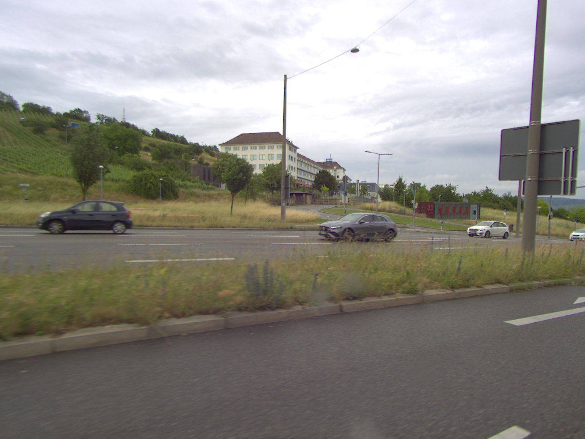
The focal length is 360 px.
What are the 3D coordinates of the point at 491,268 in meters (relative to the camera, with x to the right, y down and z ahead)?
(5.02, 1.18, 9.15)

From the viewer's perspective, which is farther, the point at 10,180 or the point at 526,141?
the point at 10,180

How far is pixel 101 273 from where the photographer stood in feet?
20.9

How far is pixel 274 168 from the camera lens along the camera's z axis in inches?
3109

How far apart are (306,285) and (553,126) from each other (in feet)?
34.2

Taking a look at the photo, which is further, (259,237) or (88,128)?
(88,128)

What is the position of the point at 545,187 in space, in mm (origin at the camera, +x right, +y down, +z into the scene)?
(8501, -1030, 12209)

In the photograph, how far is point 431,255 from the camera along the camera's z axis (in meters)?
10.7

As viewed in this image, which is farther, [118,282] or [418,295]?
[418,295]

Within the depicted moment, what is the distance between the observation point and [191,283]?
6.18m

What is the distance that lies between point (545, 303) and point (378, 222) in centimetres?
1181

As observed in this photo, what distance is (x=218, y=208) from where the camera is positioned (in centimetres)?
3899

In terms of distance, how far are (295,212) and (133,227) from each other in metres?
23.4

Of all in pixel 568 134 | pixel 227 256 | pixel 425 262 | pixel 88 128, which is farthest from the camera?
pixel 88 128

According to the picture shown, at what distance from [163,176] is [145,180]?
3397 millimetres

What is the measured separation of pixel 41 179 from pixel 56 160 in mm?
36023

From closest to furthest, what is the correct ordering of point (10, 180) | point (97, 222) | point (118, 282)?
1. point (118, 282)
2. point (97, 222)
3. point (10, 180)

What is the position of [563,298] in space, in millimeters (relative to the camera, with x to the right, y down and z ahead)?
(5560, 1566, 7441)

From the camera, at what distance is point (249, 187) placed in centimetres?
5291

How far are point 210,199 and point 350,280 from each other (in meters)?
47.8

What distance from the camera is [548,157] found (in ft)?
38.0

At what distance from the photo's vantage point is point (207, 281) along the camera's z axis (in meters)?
5.70

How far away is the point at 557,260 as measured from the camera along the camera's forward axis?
10291 millimetres
